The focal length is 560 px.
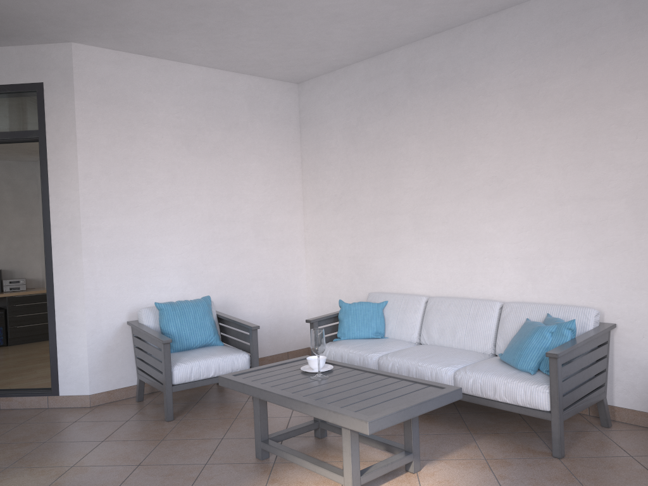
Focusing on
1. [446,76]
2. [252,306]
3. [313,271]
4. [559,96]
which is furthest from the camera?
[313,271]

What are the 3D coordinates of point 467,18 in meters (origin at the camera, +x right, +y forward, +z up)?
(1.10, 4.28, 1.71)

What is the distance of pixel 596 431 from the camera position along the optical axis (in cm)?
352

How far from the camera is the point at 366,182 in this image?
526 cm

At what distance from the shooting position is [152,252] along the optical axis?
15.9ft

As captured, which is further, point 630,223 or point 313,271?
point 313,271

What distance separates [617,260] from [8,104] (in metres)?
4.67

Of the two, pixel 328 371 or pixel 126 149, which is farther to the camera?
pixel 126 149

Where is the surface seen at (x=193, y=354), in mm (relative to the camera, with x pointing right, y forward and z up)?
(-1016, 4363, -863)

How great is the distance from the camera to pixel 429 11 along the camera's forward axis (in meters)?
4.10

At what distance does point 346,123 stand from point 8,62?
9.53ft

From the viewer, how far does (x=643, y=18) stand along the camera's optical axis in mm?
3446

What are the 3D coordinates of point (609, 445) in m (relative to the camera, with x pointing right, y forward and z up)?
(1.67, 3.29, -1.18)

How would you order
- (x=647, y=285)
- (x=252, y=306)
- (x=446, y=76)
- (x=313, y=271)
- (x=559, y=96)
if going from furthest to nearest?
(x=313, y=271) → (x=252, y=306) → (x=446, y=76) → (x=559, y=96) → (x=647, y=285)

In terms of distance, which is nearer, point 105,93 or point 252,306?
point 105,93

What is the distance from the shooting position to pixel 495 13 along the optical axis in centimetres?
419

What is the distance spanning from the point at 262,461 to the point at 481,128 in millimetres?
2866

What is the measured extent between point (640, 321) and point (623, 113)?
132 centimetres

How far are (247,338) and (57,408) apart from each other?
160 cm

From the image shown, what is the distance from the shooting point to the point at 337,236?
5.59 meters

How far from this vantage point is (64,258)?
4.47 m

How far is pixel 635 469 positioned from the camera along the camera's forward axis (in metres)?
2.95

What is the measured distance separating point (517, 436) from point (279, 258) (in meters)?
3.00
